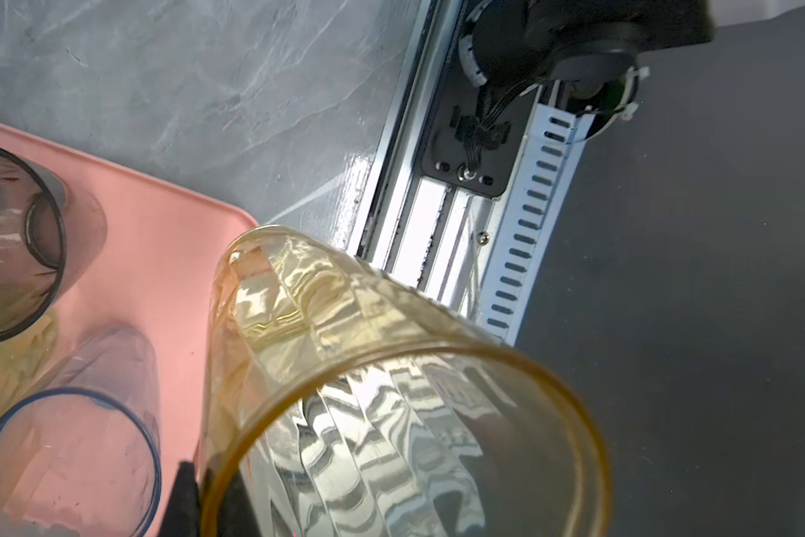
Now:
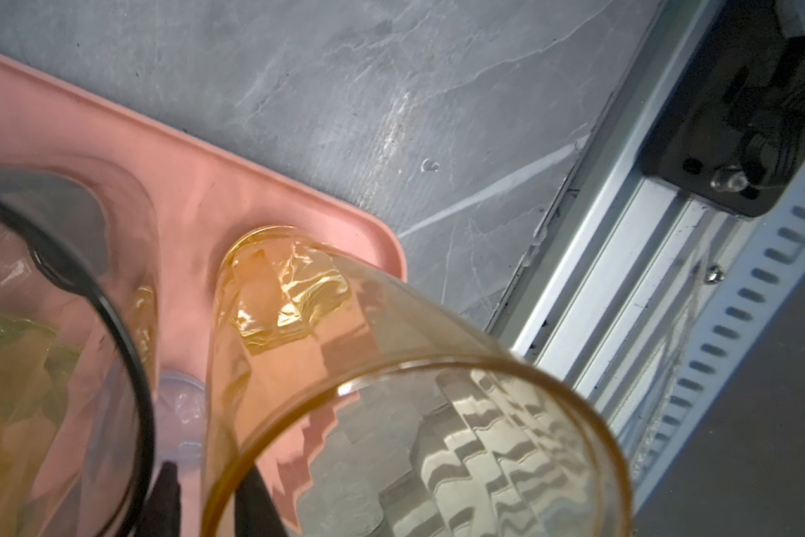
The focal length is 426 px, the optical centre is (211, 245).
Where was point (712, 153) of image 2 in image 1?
[454, 157]
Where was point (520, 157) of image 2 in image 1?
[335, 169]
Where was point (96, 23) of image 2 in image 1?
[67, 107]
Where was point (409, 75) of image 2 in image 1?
[255, 124]
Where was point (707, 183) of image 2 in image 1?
[456, 176]
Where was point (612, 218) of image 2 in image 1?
[407, 205]
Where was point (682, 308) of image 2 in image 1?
[471, 264]
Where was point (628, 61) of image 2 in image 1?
[389, 107]
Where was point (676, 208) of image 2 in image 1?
[449, 197]
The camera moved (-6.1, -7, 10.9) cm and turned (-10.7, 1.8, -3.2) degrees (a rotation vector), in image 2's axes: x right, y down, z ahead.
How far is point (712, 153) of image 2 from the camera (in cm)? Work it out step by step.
Match in image 1: (454, 157)
Lens distortion: small
With the camera's turn undone = (454, 157) rotated by (10.7, -1.8, 3.2) degrees = (456, 86)
Shift in x = 456 - 712 = -256 px
Pixels from centre = 456 - 211 = 245 px
Depth = (focal length · move right - pixels from centre · move ahead) / shift = (426 · (-6.1) - 245 · 10.9) / (-256) = (-2598.6 - 2670.5) / (-256) = -5269.1 / (-256) = 20.6 cm
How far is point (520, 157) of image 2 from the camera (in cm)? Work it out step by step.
Match in image 1: (335, 169)
Lens distortion: small
With the camera's turn undone = (335, 169) rotated by (10.7, -1.8, 3.2) degrees = (333, 91)
Shift in x = 333 - 520 = -187 px
Pixels from centre = 333 - 211 = 122 px
Depth = (focal length · move right - pixels from centre · move ahead) / shift = (426 · (-6.1) - 122 · 10.9) / (-187) = (-2598.6 - 1329.8) / (-187) = -3928.4 / (-187) = 21.0 cm
